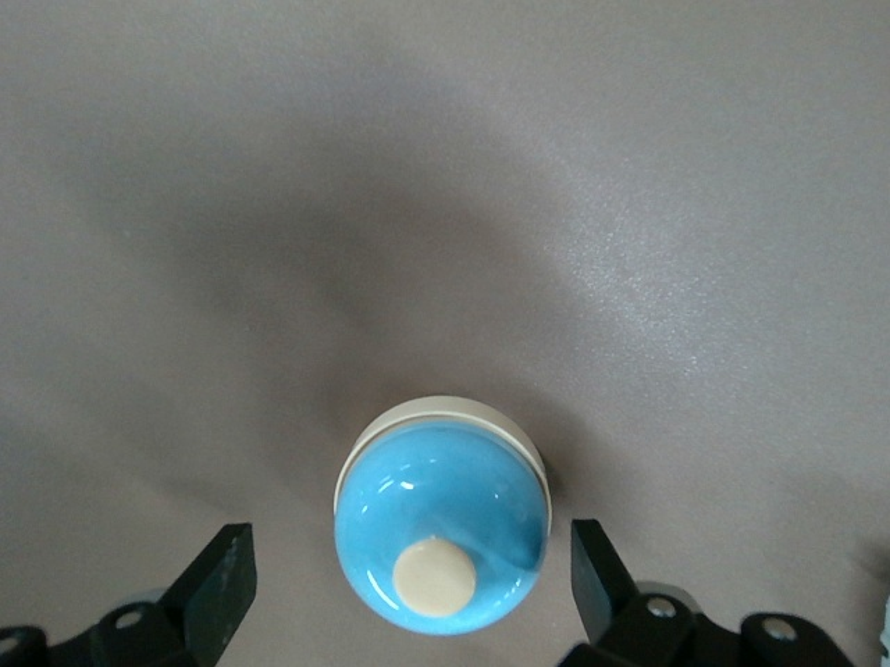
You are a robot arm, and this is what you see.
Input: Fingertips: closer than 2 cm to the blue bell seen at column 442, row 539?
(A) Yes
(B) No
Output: B
